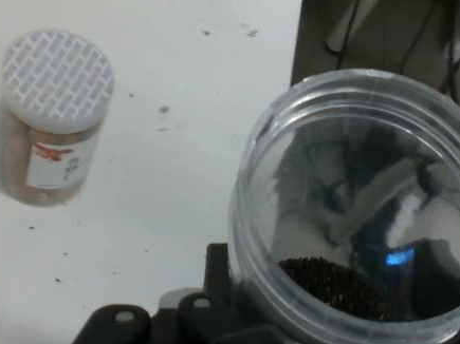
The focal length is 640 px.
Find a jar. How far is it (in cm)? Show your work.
Position in the image: (56, 75)
Edge pixels: (4, 117), (104, 117)
Size in the image = 104 − 4 = 100 px
Actual size ≈ 5.8 cm
Distance = focal length × actual size / size in the image = 640 × 5.8 / 100 = 37.1 cm
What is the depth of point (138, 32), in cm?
56.1
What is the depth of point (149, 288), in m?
0.46
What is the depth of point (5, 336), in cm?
41.6
